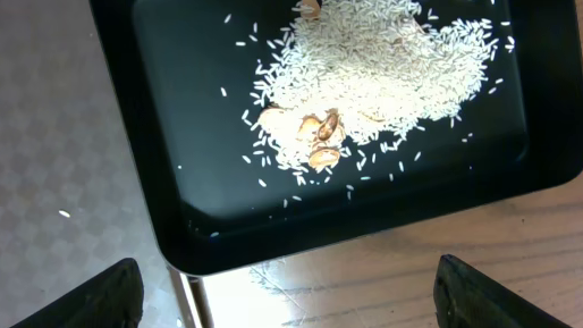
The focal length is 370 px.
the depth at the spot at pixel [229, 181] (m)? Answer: 0.249 metres.
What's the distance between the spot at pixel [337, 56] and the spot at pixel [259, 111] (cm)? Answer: 6.4 centimetres.
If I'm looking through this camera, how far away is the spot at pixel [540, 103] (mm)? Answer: 257 millimetres.
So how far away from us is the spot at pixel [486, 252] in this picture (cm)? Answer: 28.0 centimetres.
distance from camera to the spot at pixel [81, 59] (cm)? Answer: 22.9 centimetres.
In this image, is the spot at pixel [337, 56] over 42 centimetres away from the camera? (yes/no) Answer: No.
